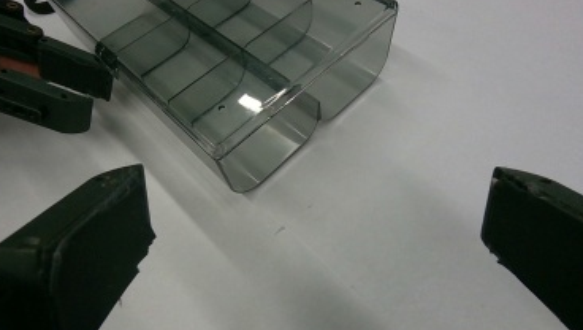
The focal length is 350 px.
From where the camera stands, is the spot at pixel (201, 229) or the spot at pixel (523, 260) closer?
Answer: the spot at pixel (523, 260)
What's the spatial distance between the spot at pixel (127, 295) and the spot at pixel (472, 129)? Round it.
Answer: 20 cm
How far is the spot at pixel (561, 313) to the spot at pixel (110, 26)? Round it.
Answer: 30 cm
